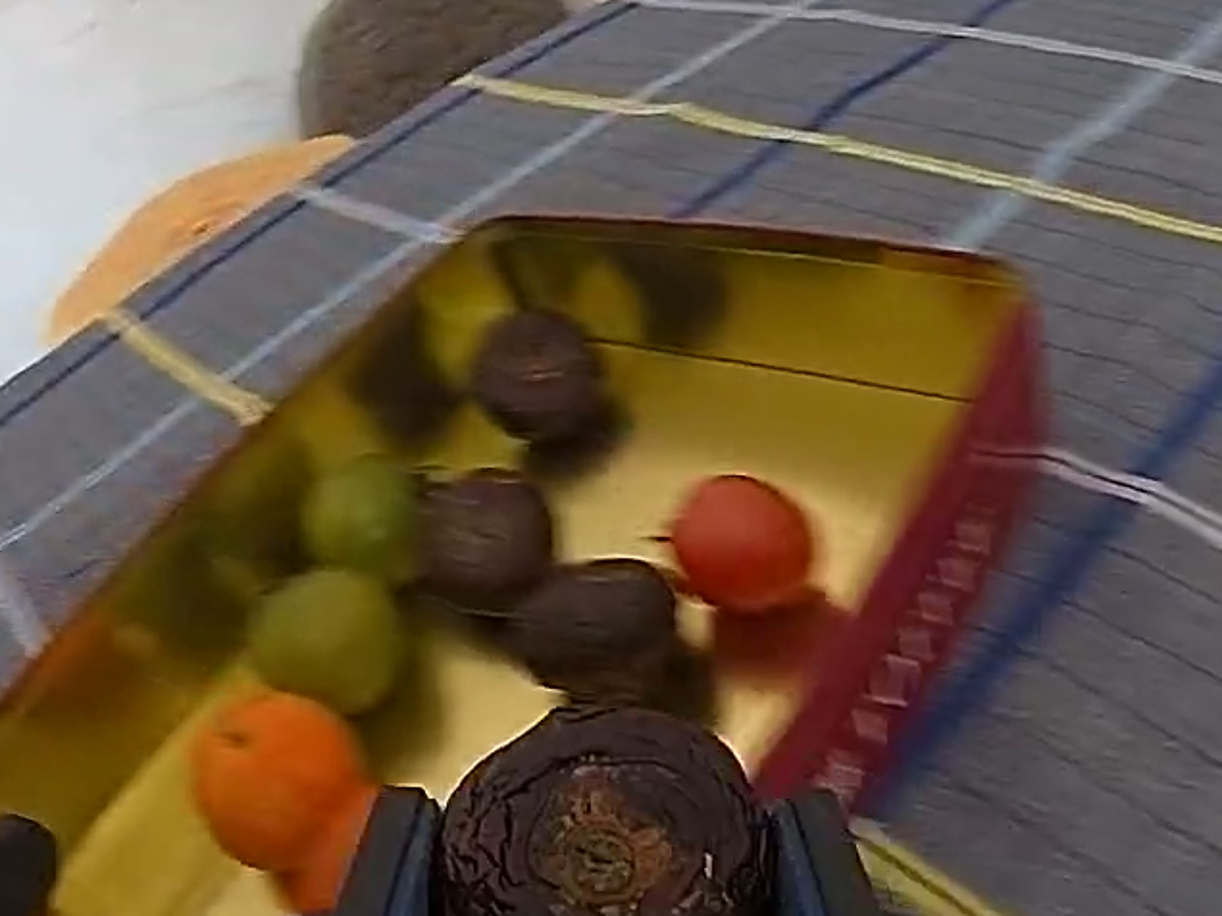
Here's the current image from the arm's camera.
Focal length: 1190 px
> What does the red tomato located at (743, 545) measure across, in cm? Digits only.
3.2
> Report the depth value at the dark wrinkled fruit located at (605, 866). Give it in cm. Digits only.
11.0
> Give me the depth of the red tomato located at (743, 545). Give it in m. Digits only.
0.259
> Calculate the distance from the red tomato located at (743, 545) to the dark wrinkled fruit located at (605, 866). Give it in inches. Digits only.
6.1
